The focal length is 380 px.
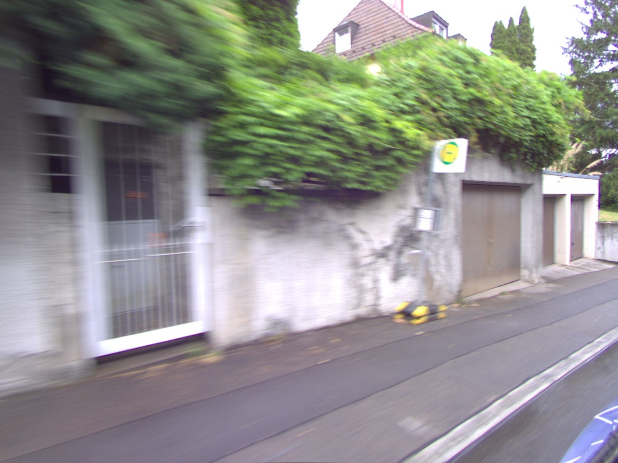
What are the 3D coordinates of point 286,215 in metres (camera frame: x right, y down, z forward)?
(-0.26, -0.17, 4.40)

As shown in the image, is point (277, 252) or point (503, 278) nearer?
point (277, 252)

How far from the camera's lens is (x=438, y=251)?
22.1ft

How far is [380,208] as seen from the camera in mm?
5739

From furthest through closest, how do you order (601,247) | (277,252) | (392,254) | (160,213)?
(601,247) → (392,254) → (160,213) → (277,252)

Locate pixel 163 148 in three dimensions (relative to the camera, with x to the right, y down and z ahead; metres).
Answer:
(-1.40, -0.76, 3.64)

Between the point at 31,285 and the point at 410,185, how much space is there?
512 cm

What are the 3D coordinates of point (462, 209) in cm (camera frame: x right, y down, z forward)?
(285, -40, 722)

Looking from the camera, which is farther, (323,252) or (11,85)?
(323,252)

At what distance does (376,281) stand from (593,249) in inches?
523

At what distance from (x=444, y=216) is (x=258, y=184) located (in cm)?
415

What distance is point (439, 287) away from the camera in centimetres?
681

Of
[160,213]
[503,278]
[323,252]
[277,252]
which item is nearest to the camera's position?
[277,252]

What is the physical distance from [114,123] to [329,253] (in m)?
2.89

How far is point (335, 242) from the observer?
5.11m

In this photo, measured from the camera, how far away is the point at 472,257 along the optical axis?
8.07m

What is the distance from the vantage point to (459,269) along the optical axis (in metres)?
7.21

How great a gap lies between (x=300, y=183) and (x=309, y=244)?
30.0 inches

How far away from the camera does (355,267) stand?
17.7 ft

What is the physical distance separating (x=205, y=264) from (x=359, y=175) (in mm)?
2316

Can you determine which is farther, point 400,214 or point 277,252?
point 400,214

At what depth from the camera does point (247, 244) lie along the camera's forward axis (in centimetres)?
425

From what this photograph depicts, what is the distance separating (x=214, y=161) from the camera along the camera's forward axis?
4.05 metres
